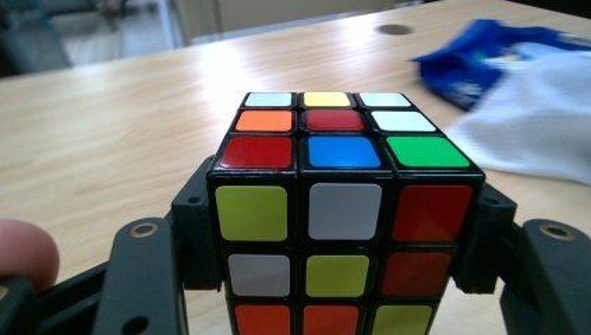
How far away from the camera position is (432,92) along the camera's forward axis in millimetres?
283

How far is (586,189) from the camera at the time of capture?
0.605 feet

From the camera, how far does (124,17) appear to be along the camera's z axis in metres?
2.868

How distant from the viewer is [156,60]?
0.370m

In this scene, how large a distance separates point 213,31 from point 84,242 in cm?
145.5

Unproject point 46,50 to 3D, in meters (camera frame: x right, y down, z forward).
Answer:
(-1.098, -0.515, 1.326)

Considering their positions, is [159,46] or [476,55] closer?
[476,55]

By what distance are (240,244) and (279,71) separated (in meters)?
0.287

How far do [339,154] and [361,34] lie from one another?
399mm

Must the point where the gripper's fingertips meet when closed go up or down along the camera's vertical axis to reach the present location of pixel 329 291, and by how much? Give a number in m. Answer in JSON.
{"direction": "down", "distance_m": 0.030}

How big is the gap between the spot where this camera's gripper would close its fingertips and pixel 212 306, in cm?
8.5

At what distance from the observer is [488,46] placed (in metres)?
0.299

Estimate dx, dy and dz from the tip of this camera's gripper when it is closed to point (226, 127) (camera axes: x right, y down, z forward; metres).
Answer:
(-0.067, -0.035, 0.140)

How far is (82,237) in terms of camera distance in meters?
0.173

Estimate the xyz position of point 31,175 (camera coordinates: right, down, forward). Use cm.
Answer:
(-18.9, 0.5, 21.5)

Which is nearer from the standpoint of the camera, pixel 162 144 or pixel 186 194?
pixel 186 194

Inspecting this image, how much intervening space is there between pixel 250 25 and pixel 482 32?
4.411 feet

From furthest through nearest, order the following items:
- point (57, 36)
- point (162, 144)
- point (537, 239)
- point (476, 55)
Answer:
1. point (57, 36)
2. point (476, 55)
3. point (162, 144)
4. point (537, 239)

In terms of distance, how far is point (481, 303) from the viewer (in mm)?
137

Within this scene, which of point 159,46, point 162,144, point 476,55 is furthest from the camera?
point 159,46

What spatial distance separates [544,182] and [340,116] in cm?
18.2

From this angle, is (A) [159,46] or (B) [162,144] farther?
(A) [159,46]

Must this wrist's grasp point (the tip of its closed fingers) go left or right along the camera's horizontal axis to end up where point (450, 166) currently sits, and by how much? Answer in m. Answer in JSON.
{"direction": "right", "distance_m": 0.024}

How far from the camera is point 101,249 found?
0.546ft

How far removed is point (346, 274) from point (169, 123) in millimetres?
230

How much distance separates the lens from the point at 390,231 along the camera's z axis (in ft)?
0.226

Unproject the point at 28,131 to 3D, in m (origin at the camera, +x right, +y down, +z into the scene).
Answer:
(-0.230, -0.031, 0.259)
